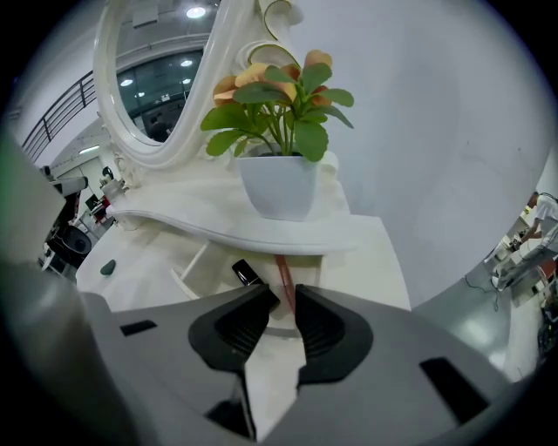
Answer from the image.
The open drawer at pixel column 193, row 261 and point column 364, row 281: which one is nearer to the camera? Reply in plain English. Of point column 364, row 281 and the open drawer at pixel column 193, row 261, the one nearer the lens is the open drawer at pixel column 193, row 261.
nearer the camera? the white pot at pixel column 279, row 184 or the short black tube at pixel column 246, row 272
Reply in plain English. Comparing the white pot at pixel column 279, row 184 and the short black tube at pixel column 246, row 272, the smaller distance from the camera belongs to the white pot.
Distance from camera: which is greater, the curved shelf at pixel column 218, row 229 or point column 215, row 145? Reply in plain English. Of the curved shelf at pixel column 218, row 229 and point column 215, row 145, the more remote from the camera is the curved shelf at pixel column 218, row 229.
Find the distance between point column 234, row 266 and the camera. (in inches) Reply in plain English. Point column 234, row 266 appears at a camera distance of 6.8 in.
How far does point column 336, row 146 lie from the point of view of this shot? (in inches) Reply in plain English. The distance between the lens and point column 336, row 146 is 8.4 in.
